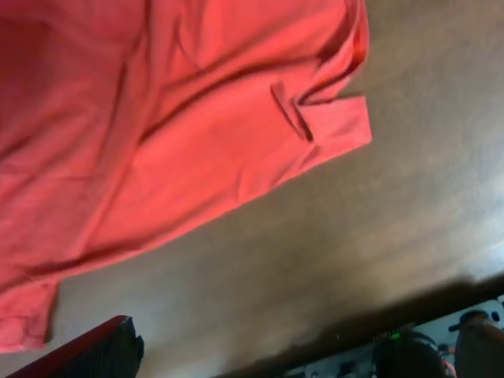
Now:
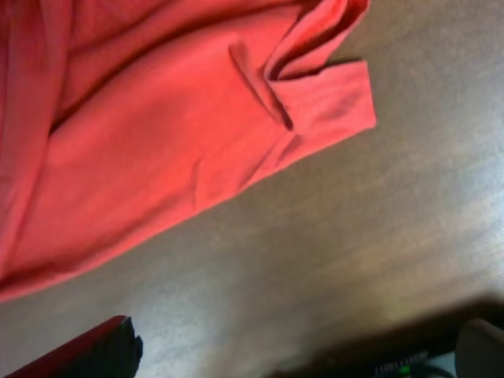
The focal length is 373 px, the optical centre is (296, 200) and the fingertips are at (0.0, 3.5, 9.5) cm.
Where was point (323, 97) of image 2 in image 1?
[334, 119]
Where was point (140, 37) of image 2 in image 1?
[210, 77]
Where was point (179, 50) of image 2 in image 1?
[236, 87]
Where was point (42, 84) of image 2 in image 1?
[141, 107]
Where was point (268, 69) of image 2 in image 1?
[297, 99]
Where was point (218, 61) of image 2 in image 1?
[262, 95]
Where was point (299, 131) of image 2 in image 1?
[318, 142]
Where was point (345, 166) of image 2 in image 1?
[350, 171]
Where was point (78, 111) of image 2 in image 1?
[160, 128]
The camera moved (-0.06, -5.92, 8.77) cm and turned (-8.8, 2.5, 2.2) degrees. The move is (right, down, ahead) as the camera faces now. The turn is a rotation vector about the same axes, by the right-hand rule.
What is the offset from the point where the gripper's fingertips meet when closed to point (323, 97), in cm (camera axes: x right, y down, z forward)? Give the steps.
Same point in image 1: (334, 119)
Lens distortion: small
Corrected for the turn = (334, 119) rotated by (8.8, -2.5, -2.2) degrees = (315, 56)
Parallax in y = 56 − 97 = -41 px
Pixels from centre = 56 − 200 = -144 px
Depth = (focal length × move down − pixels from centre × move ahead) ÷ parallax = (373 × (-5.92) − (-144) × 8.77) ÷ (-41) = (-2208.16 − (-1262.88)) ÷ (-41) = -945.28 ÷ (-41) = 23.1 cm
Right of the camera = (x − centre x) × depth ÷ focal length = (323 − 296) × 23.1 ÷ 373 = 1.7 cm
Down from the camera = (y − centre y) × depth ÷ focal length = (97 − 200) × 23.1 ÷ 373 = -6.4 cm
Offset = (right, down, depth) − fingertips = (1.7, -6.4, 23.1) − (0.0, 3.5, 9.5) = (1.7, -9.9, 13.6) cm
Is that point where the fingertips would close? no
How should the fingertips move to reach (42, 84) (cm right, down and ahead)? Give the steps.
Same point in image 1: (141, 107)
Lens distortion: small
Corrected for the turn = (141, 107) rotated by (8.8, -2.5, -2.2) degrees = (108, 48)
Parallax in x = 108 − 42 = 66 px
Pixels from centre = 108 − 296 = -188 px
Depth = (focal length × move right − pixels from centre × move ahead) ÷ parallax = (373 × (-0.06) − (-188) × 8.77) ÷ 66 = (-22.38 − (-1648.76)) ÷ 66 = 1626.38 ÷ 66 = 24.6 cm
Right of the camera ≈ -16.9 cm
Down from the camera ≈ -7.8 cm
Offset = (right, down, depth) − fingertips = (-16.9, -7.8, 24.6) − (0.0, 3.5, 9.5) = (-16.9, -11.3, 15.1) cm
Is that point where the fingertips would close? no
